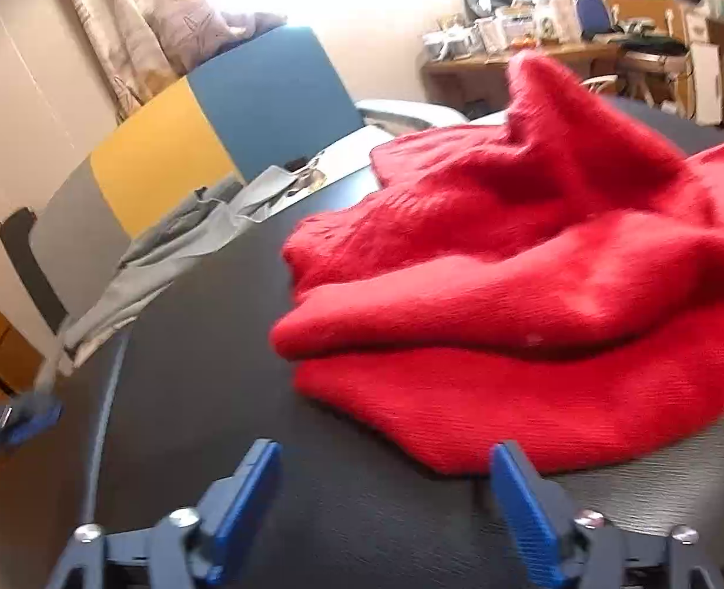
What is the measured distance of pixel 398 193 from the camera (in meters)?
0.293

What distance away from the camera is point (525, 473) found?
3.26 inches

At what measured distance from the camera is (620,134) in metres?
0.197

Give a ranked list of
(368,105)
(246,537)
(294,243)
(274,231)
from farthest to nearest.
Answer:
(368,105) > (274,231) > (294,243) > (246,537)

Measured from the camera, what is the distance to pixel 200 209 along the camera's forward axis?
85.4cm

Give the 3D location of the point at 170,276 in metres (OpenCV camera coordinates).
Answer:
(-0.447, -0.054, 0.764)

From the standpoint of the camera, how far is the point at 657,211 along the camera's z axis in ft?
0.553

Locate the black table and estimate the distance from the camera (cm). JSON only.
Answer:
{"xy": [327, 552], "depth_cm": 14.4}

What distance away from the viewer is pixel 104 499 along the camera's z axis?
0.238m

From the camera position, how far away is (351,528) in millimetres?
150

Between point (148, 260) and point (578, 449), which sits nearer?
point (578, 449)

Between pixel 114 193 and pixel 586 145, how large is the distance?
112.3cm

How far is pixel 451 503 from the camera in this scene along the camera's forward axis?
0.140 meters

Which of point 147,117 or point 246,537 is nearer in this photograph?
point 246,537

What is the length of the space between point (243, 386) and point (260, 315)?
0.266 feet

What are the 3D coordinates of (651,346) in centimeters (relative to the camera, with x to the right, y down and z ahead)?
(12.9, 1.8, 12.3)

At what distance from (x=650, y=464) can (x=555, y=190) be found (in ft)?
0.592

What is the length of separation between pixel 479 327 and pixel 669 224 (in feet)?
0.382
